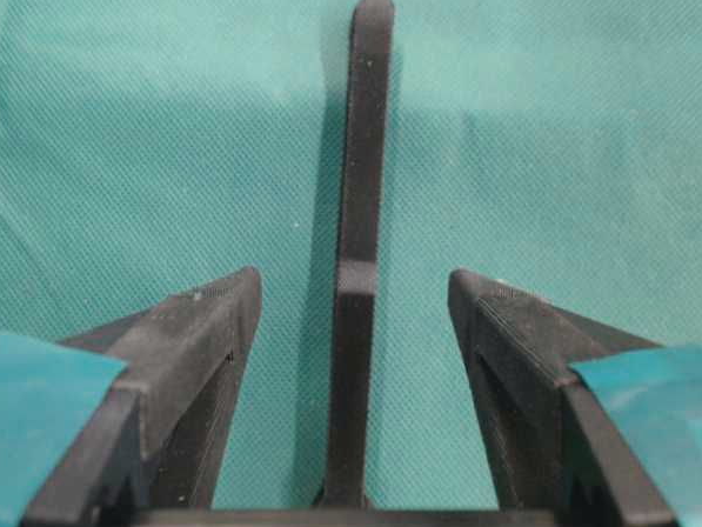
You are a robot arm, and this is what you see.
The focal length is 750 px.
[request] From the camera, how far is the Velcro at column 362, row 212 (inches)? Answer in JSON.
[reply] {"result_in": 7.7}
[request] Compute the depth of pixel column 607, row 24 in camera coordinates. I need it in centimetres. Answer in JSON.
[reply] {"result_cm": 21.6}
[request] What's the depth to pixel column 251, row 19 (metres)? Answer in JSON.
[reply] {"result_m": 0.206}
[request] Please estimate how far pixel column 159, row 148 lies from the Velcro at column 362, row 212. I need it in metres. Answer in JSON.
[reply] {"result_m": 0.058}
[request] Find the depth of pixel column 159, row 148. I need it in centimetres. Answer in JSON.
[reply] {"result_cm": 20.3}
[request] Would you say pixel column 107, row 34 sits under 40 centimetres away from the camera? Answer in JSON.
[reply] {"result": true}
